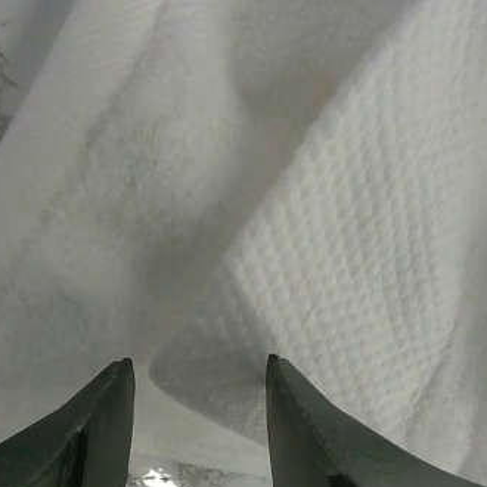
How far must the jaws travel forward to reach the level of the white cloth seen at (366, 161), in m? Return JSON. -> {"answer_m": 0.036}
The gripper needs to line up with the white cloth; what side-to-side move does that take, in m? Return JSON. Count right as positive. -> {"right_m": 0.042}
